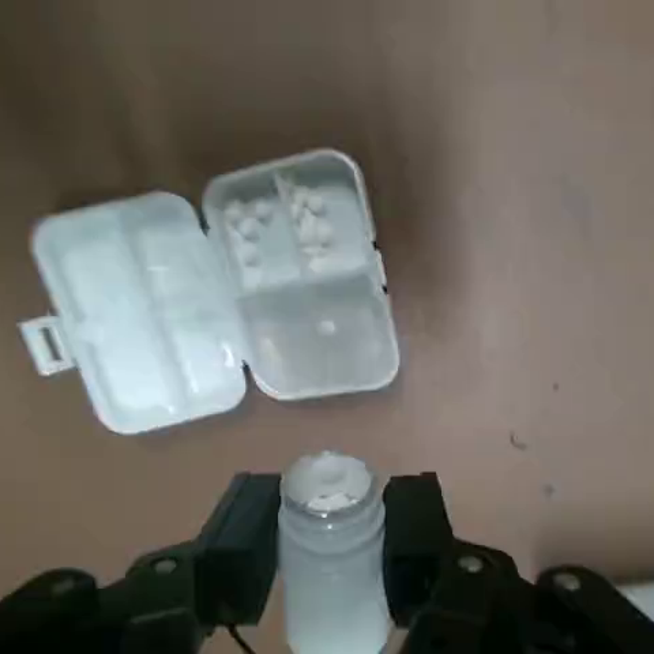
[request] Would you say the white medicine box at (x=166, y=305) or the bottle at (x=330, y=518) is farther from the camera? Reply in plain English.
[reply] In this photo, of the white medicine box at (x=166, y=305) and the bottle at (x=330, y=518), the more distant one is the white medicine box.
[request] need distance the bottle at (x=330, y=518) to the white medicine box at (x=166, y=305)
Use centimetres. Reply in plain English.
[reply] The distance of the bottle at (x=330, y=518) from the white medicine box at (x=166, y=305) is about 17.1 cm.
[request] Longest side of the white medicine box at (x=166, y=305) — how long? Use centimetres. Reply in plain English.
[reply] The longest visible dimension of the white medicine box at (x=166, y=305) is 16.5 cm.
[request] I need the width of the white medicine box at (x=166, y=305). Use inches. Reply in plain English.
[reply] For the white medicine box at (x=166, y=305), the width is 4.1 in.
